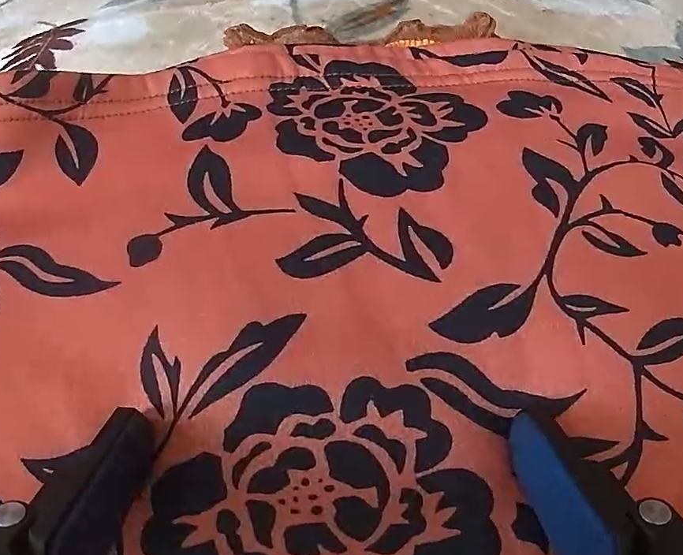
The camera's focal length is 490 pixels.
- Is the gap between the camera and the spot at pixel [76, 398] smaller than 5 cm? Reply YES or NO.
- NO.
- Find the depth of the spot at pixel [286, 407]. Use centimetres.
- The estimated depth of the spot at pixel [286, 407] from the camera is 10.7 cm.
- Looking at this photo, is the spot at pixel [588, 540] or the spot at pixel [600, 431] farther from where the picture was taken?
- Of the spot at pixel [588, 540] and the spot at pixel [600, 431], the more distant from the viewpoint is the spot at pixel [600, 431].
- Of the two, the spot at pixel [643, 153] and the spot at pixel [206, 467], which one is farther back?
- As for the spot at pixel [643, 153] and the spot at pixel [206, 467], the farther away is the spot at pixel [643, 153].
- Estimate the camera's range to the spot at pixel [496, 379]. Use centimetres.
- From where the picture was taken, the spot at pixel [496, 379] is about 11.0 cm away.
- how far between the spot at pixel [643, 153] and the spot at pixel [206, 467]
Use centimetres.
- The spot at pixel [643, 153] and the spot at pixel [206, 467] are 18.5 cm apart.
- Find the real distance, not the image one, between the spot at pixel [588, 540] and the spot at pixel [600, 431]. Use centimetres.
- Measured in 3D, the distance from the spot at pixel [588, 540] to the spot at pixel [600, 431] is 3.8 cm.
